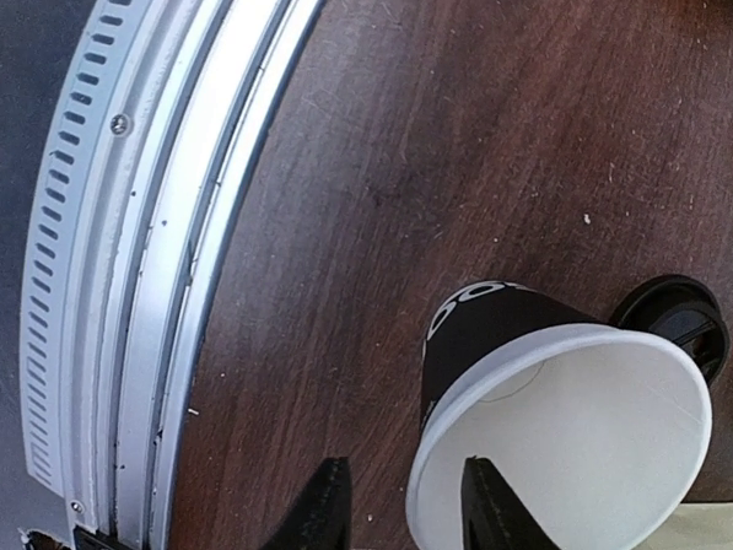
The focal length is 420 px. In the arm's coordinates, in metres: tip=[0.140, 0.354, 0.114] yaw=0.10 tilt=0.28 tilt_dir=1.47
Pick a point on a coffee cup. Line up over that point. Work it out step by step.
Coffee cup: pixel (559, 432)
Going straight down, the gripper lands at: (405, 480)
Offset right in the picture ≈ 0.060 m
Offset up in the picture ≈ -0.019 m, after correcting for the viewing angle (in raw pixels, the point is above the landing spot)
Picture right, in the arm's axes = (cos(yaw), sin(yaw)) = (cos(0.10), sin(0.10)) = (0.995, 0.100)
Picture up, in the arm's axes = (-sin(yaw), cos(yaw)) = (-0.100, 0.995)
Move = offset right × picture right + offset up × picture up = 0.060 × (0.995, 0.100) + (-0.019) × (-0.100, 0.995) = (0.062, -0.013) m
New position = tip + move = (0.140, 0.354) + (0.062, -0.013) = (0.202, 0.341) m
Length of the move = √(0.062² + (-0.013)²) = 0.063 m
Lined up already (within 0.02 m)? 0.063 ≥ 0.02, so no
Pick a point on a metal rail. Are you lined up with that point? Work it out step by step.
Metal rail: pixel (160, 248)
Going straight down, the gripper lands at: (405, 480)
Offset right in the picture ≈ -0.114 m
Offset up in the picture ≈ 0.048 m
Picture right, in the arm's axes = (cos(yaw), sin(yaw)) = (cos(0.10), sin(0.10)) = (0.995, 0.100)
Picture up, in the arm's axes = (-sin(yaw), cos(yaw)) = (-0.100, 0.995)
Move = offset right × picture right + offset up × picture up = -0.114 × (0.995, 0.100) + 0.048 × (-0.100, 0.995) = (-0.118, 0.036) m
New position = tip + move = (0.140, 0.354) + (-0.118, 0.036) = (0.022, 0.390) m
Length of the move = √((-0.118)² + 0.036²) = 0.123 m
Lined up (within 0.02 m)? 0.123 ≥ 0.02, so no
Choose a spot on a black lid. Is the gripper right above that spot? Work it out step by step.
Black lid: pixel (679, 319)
Going straight down, the gripper lands at: (405, 480)
Offset right in the picture ≈ 0.147 m
Offset up in the picture ≈ 0.006 m
Picture right, in the arm's axes = (cos(yaw), sin(yaw)) = (cos(0.10), sin(0.10)) = (0.995, 0.100)
Picture up, in the arm's axes = (-sin(yaw), cos(yaw)) = (-0.100, 0.995)
Move = offset right × picture right + offset up × picture up = 0.147 × (0.995, 0.100) + 0.006 × (-0.100, 0.995) = (0.146, 0.021) m
New position = tip + move = (0.140, 0.354) + (0.146, 0.021) = (0.286, 0.375) m
Length of the move = √(0.146² + 0.021²) = 0.148 m
Lined up (within 0.02 m)? 0.148 ≥ 0.02, so no
